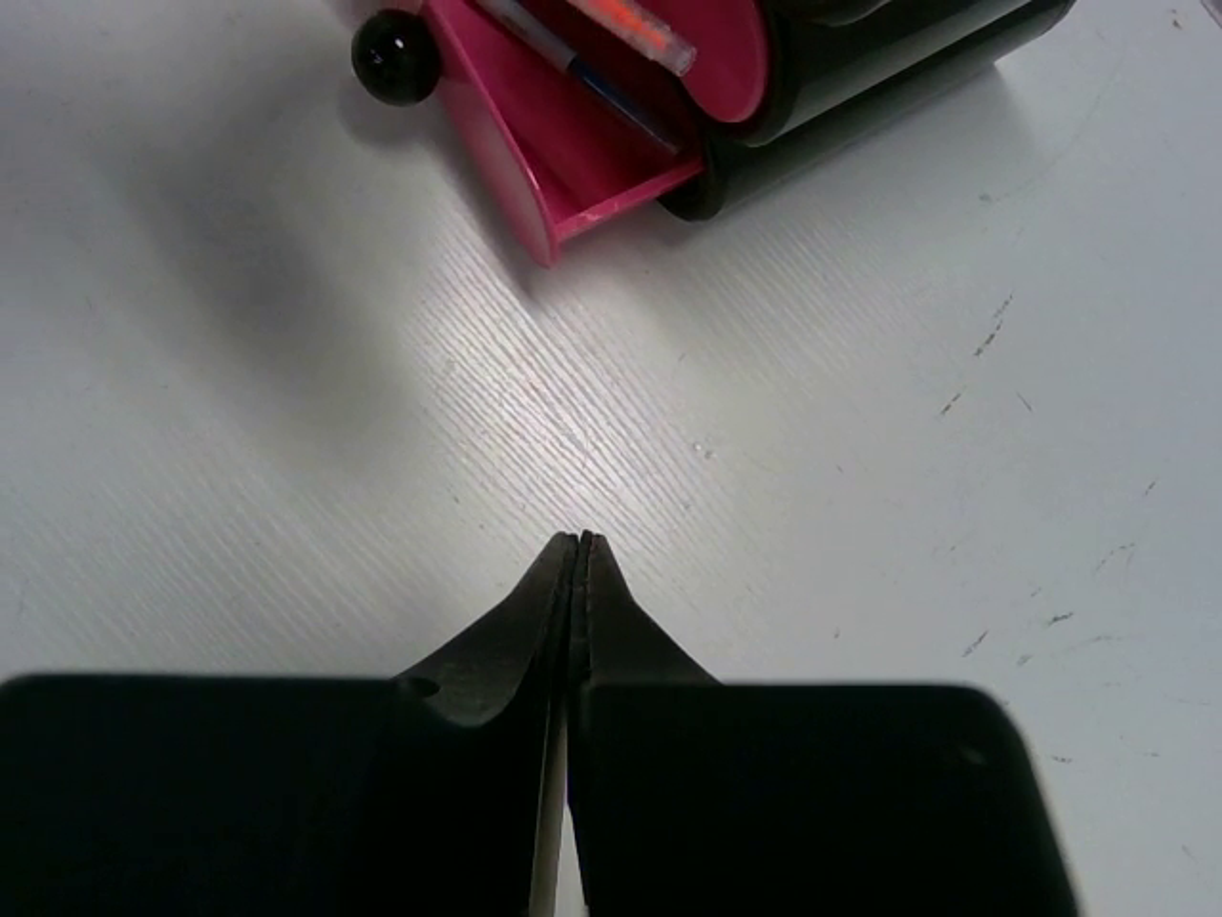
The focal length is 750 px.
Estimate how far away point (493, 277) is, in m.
0.293
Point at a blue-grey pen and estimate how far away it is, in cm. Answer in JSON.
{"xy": [569, 62], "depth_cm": 28.4}
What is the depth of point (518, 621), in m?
0.099
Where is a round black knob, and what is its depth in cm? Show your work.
Position in the image: (396, 58)
Endpoints: (352, 57), (440, 57)
Apparent span = 440 - 352 = 88 px
Physical span ≈ 3.0 cm
Distance from the camera = focal length × physical span / apparent span = 750 × 3.0 / 88 = 25.6 cm
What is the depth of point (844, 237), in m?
0.326
